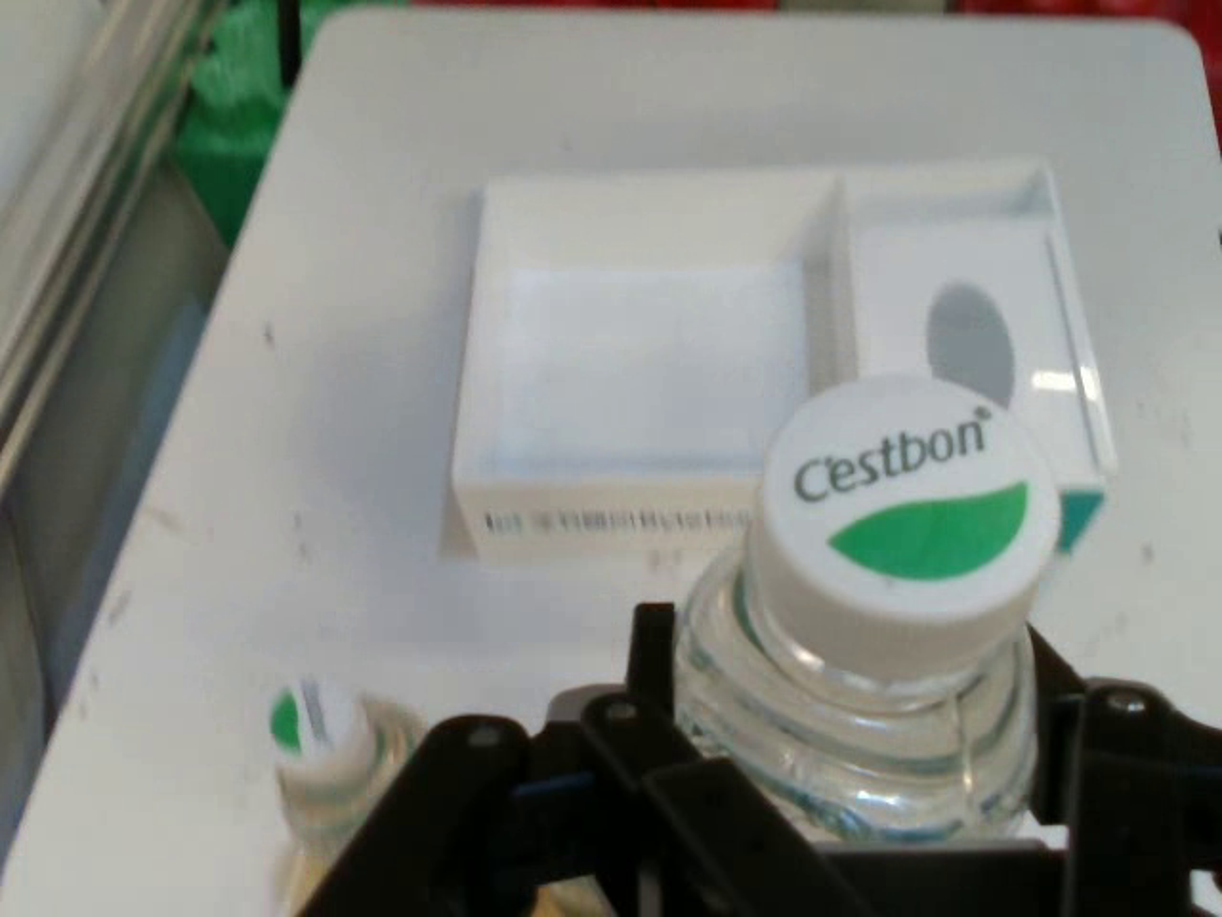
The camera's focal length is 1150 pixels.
Q1. I'm curious how wide the white cap seen at (x=319, y=726) is. In metres, please.
A1. Around 0.029 m

Q2. Please report the distance between the lens and the white cap seen at (x=319, y=726). In metres, please.
A2. Around 0.362 m

